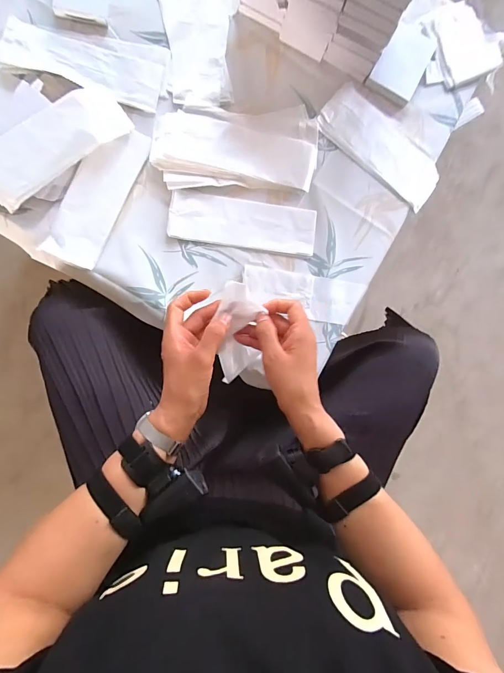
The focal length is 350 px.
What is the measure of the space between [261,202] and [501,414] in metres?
1.176

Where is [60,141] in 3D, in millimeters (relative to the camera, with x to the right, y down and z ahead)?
(-308, -313, 565)

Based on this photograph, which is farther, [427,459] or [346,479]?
[427,459]

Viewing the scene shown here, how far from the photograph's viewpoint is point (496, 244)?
1262 millimetres

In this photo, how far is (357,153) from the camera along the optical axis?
0.655m

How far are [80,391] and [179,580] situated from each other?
360mm

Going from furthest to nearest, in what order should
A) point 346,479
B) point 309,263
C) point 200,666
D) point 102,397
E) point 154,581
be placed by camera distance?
point 309,263, point 102,397, point 346,479, point 154,581, point 200,666

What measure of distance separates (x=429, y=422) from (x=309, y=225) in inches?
35.28

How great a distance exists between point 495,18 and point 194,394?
1847 mm

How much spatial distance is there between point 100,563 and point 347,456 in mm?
266

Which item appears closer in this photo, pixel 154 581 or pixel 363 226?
pixel 154 581

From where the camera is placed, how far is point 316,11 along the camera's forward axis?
56.7cm

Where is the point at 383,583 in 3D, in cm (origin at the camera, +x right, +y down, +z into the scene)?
(12.7, 23.7, 33.7)

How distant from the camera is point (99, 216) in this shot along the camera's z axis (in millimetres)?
596

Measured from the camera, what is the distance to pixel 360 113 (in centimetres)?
65.6

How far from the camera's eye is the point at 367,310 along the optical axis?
1.166 meters

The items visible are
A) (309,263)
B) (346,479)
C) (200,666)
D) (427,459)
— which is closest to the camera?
(200,666)

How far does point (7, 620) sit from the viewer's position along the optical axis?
0.286 meters

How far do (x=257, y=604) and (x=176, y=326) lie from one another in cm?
27.6

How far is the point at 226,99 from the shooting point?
62.0 centimetres

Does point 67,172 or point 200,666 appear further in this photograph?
point 67,172

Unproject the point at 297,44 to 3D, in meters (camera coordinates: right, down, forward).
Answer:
(0.081, -0.521, 0.627)

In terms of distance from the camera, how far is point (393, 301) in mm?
1161
